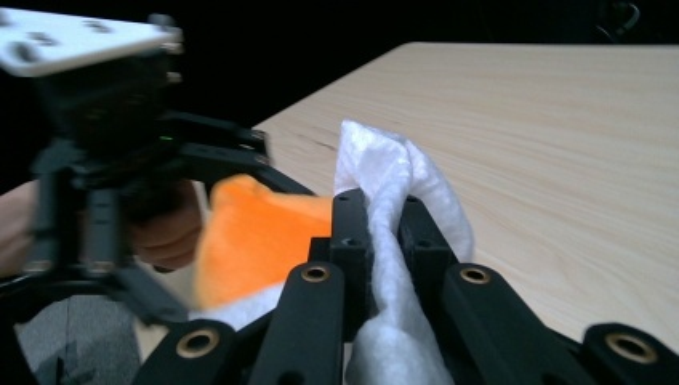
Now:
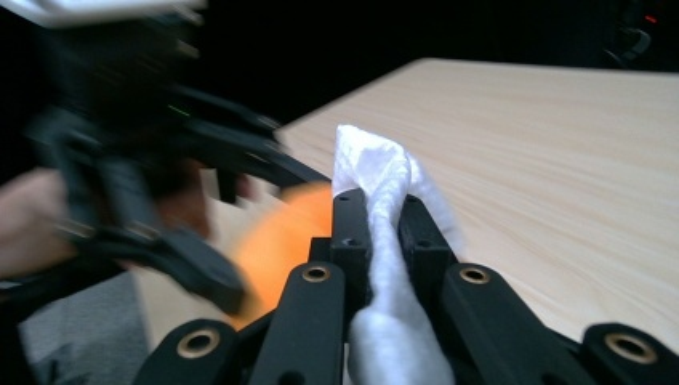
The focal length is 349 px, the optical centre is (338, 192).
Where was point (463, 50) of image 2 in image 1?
[451, 32]
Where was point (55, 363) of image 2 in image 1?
[60, 361]
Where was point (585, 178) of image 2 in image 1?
[555, 152]
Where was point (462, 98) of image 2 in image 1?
[440, 79]
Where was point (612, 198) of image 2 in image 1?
[579, 169]
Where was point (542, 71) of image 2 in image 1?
[520, 48]
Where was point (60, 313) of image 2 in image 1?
[63, 313]
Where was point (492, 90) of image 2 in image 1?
[471, 70]
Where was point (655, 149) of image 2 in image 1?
[624, 120]
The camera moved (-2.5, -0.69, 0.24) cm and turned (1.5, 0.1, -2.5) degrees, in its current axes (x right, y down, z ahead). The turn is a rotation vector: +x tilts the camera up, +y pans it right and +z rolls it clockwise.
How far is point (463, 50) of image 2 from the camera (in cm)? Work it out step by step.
Match in image 1: (451, 32)
Lens distortion: small
Corrected for the turn = (451, 32) rotated by (-1.5, -0.1, 2.5) degrees = (456, 48)
Shift in x = 456 - 463 = -7 px, too small to triangulate
Depth by eye ~ 125.6 cm
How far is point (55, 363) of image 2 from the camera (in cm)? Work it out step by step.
Match in image 1: (60, 361)
Lens distortion: small
Corrected for the turn = (60, 361) rotated by (-1.5, -0.1, 2.5) degrees = (48, 360)
Shift in x = 48 - 55 = -7 px, too small to triangulate
Depth by eye ~ 118.0 cm
